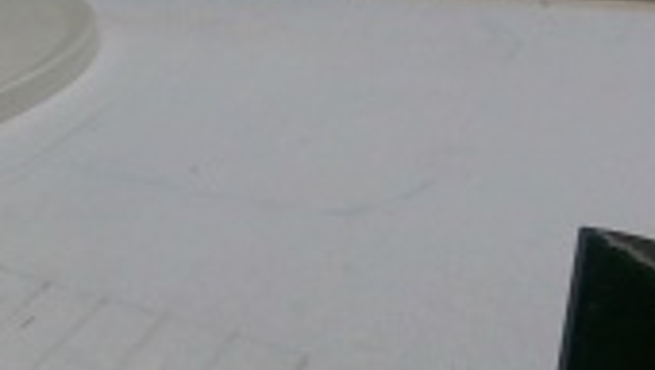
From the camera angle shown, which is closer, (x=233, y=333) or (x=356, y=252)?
(x=233, y=333)

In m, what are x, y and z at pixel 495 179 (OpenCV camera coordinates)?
(0.049, -0.001, 0.268)

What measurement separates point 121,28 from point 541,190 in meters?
0.231

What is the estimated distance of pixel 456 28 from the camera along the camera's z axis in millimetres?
384

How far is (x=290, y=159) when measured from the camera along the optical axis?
283mm

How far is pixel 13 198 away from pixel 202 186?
0.207 ft

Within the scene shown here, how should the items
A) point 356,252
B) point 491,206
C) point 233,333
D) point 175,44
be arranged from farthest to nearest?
point 175,44 > point 491,206 > point 356,252 > point 233,333

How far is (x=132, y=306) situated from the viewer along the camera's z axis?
21.3cm

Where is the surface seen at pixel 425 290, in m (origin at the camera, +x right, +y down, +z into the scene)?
(0.024, 0.027, 0.219)

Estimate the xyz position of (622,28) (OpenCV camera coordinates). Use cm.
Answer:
(11.7, -6.2, 37.3)

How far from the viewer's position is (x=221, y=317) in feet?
0.686

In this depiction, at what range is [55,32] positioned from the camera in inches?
14.72

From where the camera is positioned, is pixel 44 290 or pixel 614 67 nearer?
pixel 44 290

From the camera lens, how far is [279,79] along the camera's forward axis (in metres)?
0.342

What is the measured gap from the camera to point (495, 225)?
24.5 centimetres

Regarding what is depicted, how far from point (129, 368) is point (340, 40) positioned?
0.722 feet

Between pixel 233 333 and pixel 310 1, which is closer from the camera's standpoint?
pixel 233 333

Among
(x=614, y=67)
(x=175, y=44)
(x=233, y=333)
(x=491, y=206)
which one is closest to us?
(x=233, y=333)

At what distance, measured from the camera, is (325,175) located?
0.897 ft

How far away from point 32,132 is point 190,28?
0.381 ft

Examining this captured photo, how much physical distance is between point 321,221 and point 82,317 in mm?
76

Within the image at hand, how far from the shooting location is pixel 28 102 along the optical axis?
327 mm

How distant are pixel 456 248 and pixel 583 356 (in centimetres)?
13.0
